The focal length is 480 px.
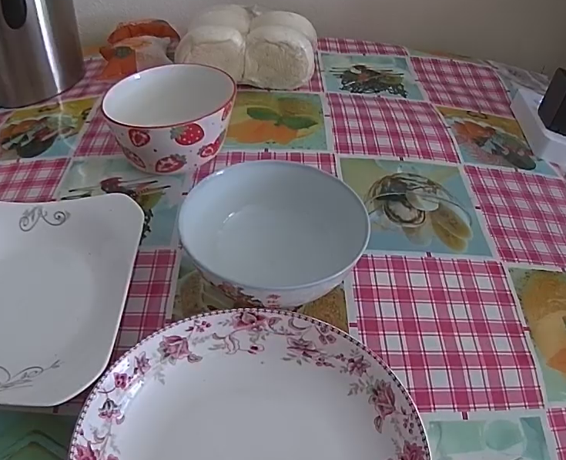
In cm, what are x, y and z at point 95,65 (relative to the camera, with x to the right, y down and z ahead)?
(-24.9, -23.4, 58.4)

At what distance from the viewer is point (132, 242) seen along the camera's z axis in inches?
11.89

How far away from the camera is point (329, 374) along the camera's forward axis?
25.8 cm

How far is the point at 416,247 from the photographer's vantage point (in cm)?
35.0

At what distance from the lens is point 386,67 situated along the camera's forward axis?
1.929ft

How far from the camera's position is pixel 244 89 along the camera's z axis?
0.51 metres

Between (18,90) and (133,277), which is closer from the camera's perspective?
(133,277)

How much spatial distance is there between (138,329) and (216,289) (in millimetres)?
58

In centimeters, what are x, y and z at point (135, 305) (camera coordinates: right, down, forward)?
(-9.8, 4.7, 30.0)

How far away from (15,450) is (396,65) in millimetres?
593

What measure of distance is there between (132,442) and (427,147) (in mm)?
369

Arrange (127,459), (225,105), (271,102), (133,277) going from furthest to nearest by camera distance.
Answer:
(271,102), (225,105), (133,277), (127,459)

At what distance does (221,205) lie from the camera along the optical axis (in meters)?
0.32

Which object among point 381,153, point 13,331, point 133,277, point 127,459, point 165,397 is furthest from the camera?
point 381,153

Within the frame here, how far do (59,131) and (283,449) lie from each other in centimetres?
39.3

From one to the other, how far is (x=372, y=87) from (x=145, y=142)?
11.65 inches

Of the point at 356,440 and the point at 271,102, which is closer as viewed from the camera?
the point at 356,440

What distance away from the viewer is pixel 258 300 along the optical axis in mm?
258

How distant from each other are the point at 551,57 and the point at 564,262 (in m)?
0.51

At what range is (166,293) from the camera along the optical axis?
1.010 ft

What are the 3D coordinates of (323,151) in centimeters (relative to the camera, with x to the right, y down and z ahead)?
(3.7, -7.3, 43.2)

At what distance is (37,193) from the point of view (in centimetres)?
38.4

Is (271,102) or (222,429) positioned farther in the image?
(271,102)
